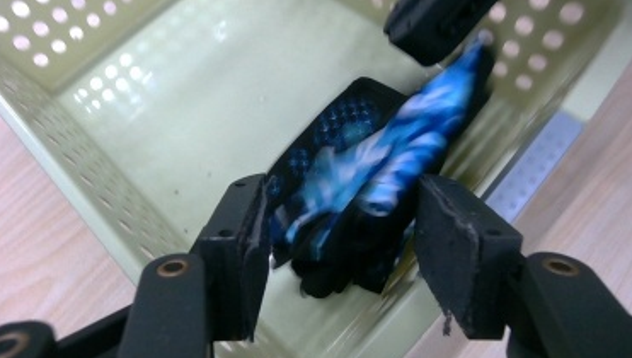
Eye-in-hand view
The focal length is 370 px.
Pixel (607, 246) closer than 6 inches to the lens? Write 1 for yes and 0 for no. 0
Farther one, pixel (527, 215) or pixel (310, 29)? Probably pixel (310, 29).
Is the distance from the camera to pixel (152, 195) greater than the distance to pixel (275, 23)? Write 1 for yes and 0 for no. 0
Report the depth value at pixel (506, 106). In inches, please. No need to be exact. Approximately 9 inches.
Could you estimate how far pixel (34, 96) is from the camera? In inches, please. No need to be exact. Its depth is about 8 inches.
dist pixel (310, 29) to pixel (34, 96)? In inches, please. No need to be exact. About 7 inches.
